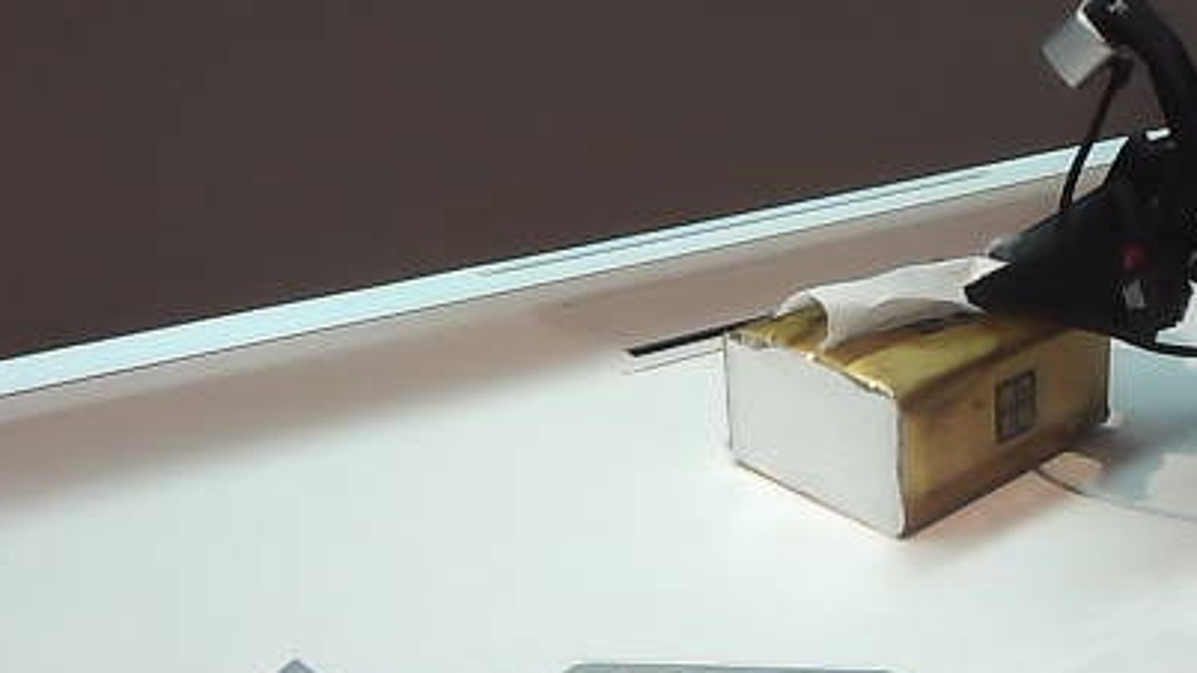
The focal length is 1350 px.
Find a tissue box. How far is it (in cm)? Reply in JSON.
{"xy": [900, 424], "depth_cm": 49.0}
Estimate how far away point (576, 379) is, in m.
0.657
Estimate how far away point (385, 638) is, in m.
0.454
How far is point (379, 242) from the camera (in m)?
0.718
